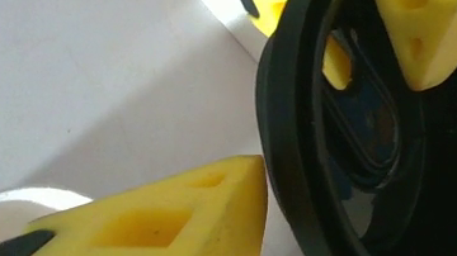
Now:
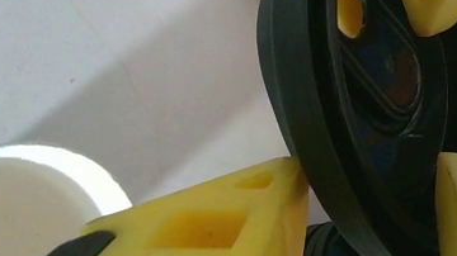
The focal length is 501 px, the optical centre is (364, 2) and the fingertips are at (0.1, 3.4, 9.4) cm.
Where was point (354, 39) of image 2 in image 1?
[341, 91]
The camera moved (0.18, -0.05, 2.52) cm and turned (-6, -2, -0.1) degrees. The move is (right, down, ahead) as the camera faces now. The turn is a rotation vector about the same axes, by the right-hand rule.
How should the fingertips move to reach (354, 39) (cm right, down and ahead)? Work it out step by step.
Match in image 1: (341, 91)
Lens distortion: small
Corrected for the turn = (341, 91) rotated by (6, 2, 0.1) degrees = (359, 38)
Disparity in x = 359 − 354 = 5 px, too small to triangulate
Depth by eye ≈ 11.5 cm
Right of the camera = (x − centre x) × depth / focal length = (354 − 364) × 11.5 / 501 = -0.2 cm
Down from the camera = (y − centre y) × depth / focal length = (39 − 2) × 11.5 / 501 = 0.8 cm
From the fingertips = (right, down, depth) − fingertips = (-0.2, 0.8, 11.5) − (0.1, 3.4, 9.4) = (-0.3, -2.6, 2.1) cm
Between the fingers? no
